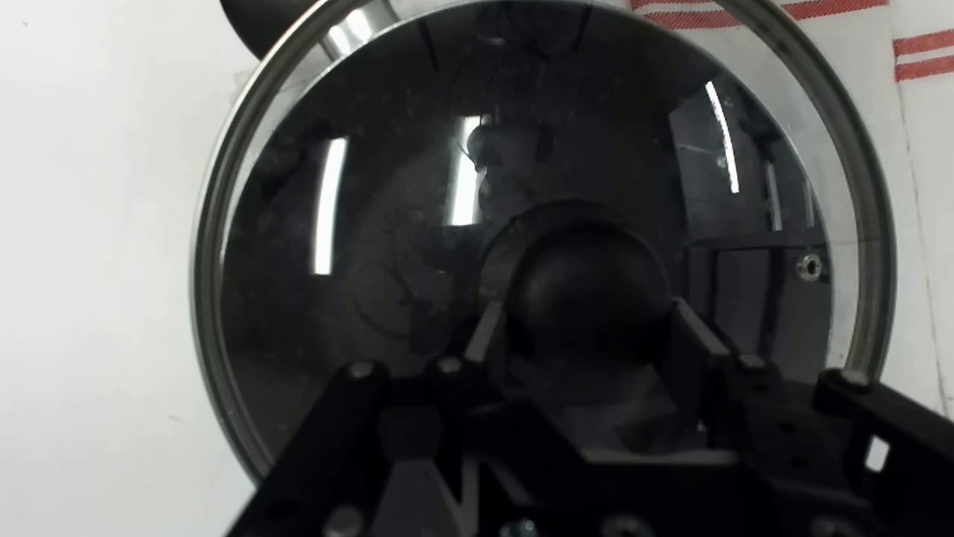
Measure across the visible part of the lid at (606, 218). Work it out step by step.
Physical size ≈ 25.2 cm
Edge pixels: (194, 245), (886, 200)
Size in pixels = √((886 - 194)² + (245 - 200)²) = 693 px
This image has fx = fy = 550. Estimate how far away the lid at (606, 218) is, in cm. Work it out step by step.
Distance from the camera = focal length · physical size / size in pixels = 550 · 25.2 / 693 = 20.0 cm
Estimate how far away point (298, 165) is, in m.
0.202
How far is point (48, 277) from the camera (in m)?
0.317
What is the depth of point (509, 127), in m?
0.208
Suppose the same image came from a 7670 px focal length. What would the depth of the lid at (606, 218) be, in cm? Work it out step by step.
Distance from the camera = focal length · physical size / size in pixels = 7670 · 25.2 / 693 = 278.9 cm
